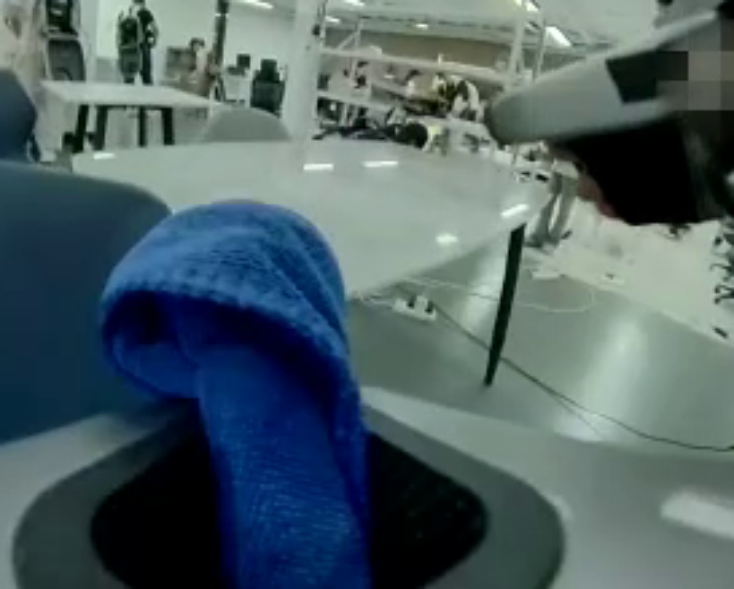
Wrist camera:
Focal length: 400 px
lens-to-point (501,114) distance (mm): 161
range point (627,82) to point (20,122) (mm): 1928
distant one of point (82,350), point (33,186): point (82,350)
camera depth of point (627,82) (mm): 140
less depth (point (302,203) vs point (20,122)): point (302,203)
